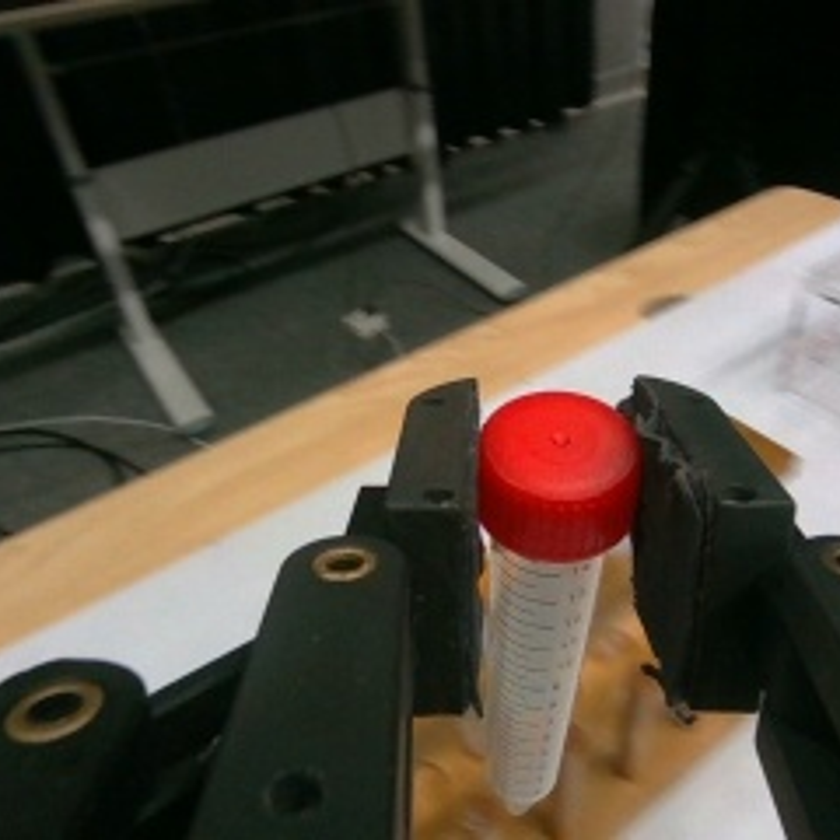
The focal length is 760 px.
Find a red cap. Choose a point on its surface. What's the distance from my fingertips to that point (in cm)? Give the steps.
Where the fingertips would meet: pixel (547, 471), depth ≈ 11.4 cm
Red cap: pixel (558, 446), depth ≈ 8.4 cm
Ahead = object depth - fingertip depth = 8.4 - 11.4 = -3.0 cm
Right of the fingertips ≈ -0.1 cm
Down from the fingertips ≈ -0.5 cm
Distance = sqrt(ahead^2 + right^2 + down^2) = sqrt((-3.0)^2 + (-0.1)^2 + (-0.5)^2) = 3.0 cm
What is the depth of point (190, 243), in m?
2.040
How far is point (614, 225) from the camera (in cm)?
199.3
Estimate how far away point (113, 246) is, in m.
1.511
